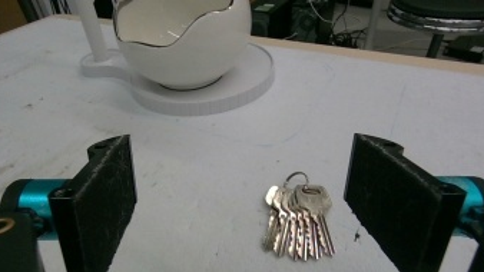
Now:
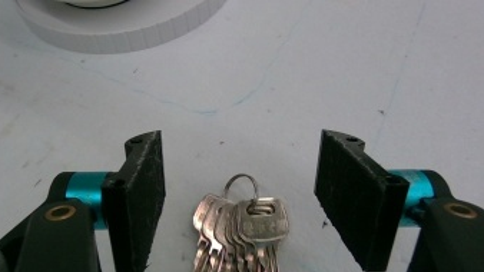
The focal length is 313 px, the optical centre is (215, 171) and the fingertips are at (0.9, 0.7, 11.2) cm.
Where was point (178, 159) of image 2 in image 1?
[250, 171]
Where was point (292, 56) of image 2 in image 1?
[320, 115]
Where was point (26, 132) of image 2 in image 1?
[143, 158]
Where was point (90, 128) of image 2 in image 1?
[186, 155]
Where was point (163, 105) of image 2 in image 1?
[235, 142]
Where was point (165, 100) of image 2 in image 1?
[236, 140]
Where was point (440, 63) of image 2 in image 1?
[421, 117]
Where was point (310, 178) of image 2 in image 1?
[341, 184]
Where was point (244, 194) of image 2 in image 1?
[299, 182]
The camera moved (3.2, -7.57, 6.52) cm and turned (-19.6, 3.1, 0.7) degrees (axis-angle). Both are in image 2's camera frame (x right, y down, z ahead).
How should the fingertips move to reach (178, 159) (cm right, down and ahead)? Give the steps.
Same point in image 1: (250, 171)
Lens distortion: small
Without the rotation = (250, 171) rotated by (19.6, -3.1, -0.7) degrees = (234, 59)
Disparity in y = 59 - 159 = -100 px
Pixels from centre = 59 - 171 = -112 px
Depth = (focal length · move down - pixels from centre · move ahead) / disparity = (313 · (-7.57) - (-112) · 6.52) / (-100) = (-2369.41 - (-730.24)) / (-100) = -1639.17 / (-100) = 16.4 cm
Right of the camera = (x - centre x) · depth / focal length = (178 - 215) · 16.4 / 313 = -1.9 cm
Down from the camera = (y - centre y) · depth / focal length = (159 - 171) · 16.4 / 313 = -0.6 cm
Offset = (right, down, depth) - fingertips = (-1.9, -0.6, 16.4) - (0.9, 0.7, 11.2) = (-2.8, -1.3, 5.2) cm
Between the fingers? no
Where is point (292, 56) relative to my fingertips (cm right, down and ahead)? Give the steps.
Same point in image 1: (320, 115)
Lens distortion: small
Without the rotation = (320, 115) rotated by (19.6, -3.1, -0.7) degrees = (312, -7)
Disparity in y = -7 - 56 = -63 px
Pixels from centre = -7 - 171 = -178 px
Depth = (focal length · move down - pixels from centre · move ahead) / disparity = (313 · (-7.57) - (-178) · 6.52) / (-63) = (-2369.41 - (-1160.56)) / (-63) = -1208.85 / (-63) = 19.2 cm
Right of the camera = (x - centre x) · depth / focal length = (292 - 215) · 19.2 / 313 = 4.7 cm
Down from the camera = (y - centre y) · depth / focal length = (56 - 171) · 19.2 / 313 = -7.1 cm
Offset = (right, down, depth) - fingertips = (4.7, -7.1, 19.2) - (0.9, 0.7, 11.2) = (3.8, -7.8, 8.0) cm
Between the fingers? no
